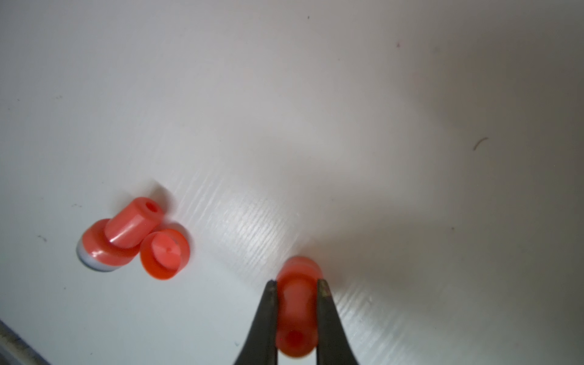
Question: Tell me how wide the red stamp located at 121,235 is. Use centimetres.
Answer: 2.1 cm

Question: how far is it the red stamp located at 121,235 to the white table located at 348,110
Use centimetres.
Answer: 12.5 cm

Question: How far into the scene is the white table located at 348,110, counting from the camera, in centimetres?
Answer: 9.9 cm

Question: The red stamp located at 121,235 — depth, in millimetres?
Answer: 100 mm

